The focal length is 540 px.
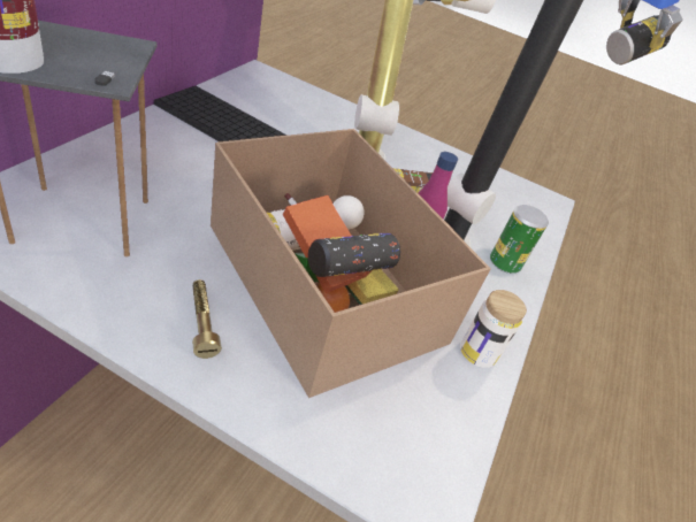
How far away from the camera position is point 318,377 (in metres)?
0.712

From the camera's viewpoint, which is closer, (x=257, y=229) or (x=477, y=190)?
(x=257, y=229)

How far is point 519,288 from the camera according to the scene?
1013mm

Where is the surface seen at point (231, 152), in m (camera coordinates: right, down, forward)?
(-0.187, -0.175, 0.864)

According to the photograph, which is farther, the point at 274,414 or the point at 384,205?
the point at 384,205

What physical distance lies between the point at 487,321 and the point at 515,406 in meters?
1.053

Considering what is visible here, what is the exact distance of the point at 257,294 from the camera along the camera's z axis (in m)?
0.825

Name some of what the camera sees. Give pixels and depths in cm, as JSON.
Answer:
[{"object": "jar", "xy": [492, 328], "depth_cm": 78.6}, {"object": "can", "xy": [633, 41], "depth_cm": 110.6}, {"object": "ball", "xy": [350, 210], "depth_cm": 88.9}]

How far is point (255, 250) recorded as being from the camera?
0.790 meters

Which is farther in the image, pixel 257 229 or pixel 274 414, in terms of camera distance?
pixel 257 229

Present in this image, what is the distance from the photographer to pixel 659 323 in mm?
2182

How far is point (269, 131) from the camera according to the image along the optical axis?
1201 mm

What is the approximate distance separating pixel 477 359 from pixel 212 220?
50.0 centimetres

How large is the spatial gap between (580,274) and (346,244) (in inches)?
73.30

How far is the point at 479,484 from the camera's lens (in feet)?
2.298

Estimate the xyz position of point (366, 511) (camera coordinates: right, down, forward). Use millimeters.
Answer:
(22, 297, 644)

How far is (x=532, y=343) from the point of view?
1.941 metres

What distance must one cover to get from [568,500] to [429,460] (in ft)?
3.397
